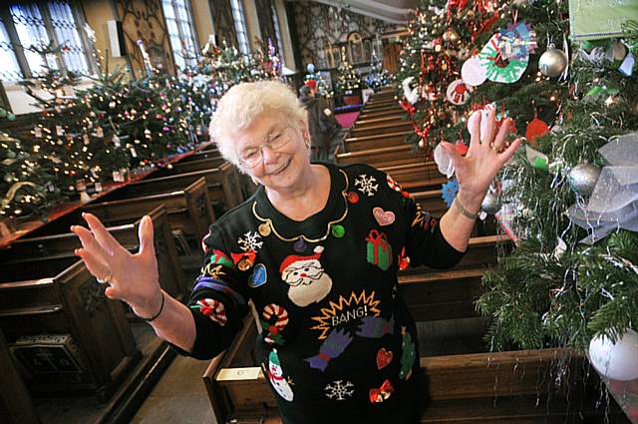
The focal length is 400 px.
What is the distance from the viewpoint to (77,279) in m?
2.46

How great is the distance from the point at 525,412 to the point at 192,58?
9699 millimetres

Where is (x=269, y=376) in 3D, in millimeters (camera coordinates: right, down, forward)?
(-147, 490, 1196)

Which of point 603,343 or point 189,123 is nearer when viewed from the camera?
point 603,343

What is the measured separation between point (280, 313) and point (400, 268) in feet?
1.25

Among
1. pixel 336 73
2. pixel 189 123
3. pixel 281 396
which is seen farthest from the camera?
pixel 336 73

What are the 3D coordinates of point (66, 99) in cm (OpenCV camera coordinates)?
(-292, -130, 464)

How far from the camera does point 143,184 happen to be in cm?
475

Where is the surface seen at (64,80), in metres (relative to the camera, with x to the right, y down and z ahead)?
(-2.92, -1.51, 4.61)

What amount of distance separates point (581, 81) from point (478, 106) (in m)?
1.22

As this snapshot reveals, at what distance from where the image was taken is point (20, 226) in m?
3.54

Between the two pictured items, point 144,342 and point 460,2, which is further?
point 144,342

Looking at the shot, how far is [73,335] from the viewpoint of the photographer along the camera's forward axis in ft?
8.04

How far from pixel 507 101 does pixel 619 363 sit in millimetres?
1356

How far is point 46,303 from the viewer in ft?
8.04

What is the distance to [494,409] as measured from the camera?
1.32 metres

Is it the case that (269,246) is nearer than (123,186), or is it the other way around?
(269,246)

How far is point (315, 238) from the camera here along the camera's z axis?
107cm

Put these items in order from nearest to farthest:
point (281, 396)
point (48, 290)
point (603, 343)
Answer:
point (603, 343) → point (281, 396) → point (48, 290)

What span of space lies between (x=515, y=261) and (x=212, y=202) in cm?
426

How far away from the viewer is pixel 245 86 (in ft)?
3.57

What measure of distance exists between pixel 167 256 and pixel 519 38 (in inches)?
115

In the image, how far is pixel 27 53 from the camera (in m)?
5.81
